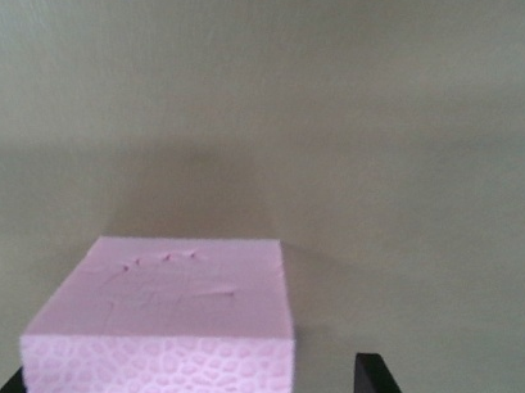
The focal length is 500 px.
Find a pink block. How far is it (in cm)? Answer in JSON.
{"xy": [159, 353], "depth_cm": 10.6}
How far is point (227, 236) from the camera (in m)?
0.161
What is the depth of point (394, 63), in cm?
14.7
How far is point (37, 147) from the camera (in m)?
0.155
